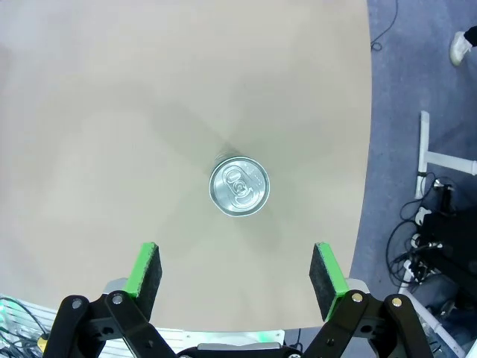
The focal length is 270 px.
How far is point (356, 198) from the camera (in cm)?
38.6
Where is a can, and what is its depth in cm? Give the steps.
Location: (239, 184)
Edge pixels: (209, 186), (269, 186)
Span in pixels = 269 - 209 = 60 px
Physical span ≈ 5.2 cm
Depth = focal length · physical span / span in pixels = 270 · 5.2 / 60 = 23.4 cm
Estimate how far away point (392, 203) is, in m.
1.381
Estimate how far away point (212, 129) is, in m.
0.353
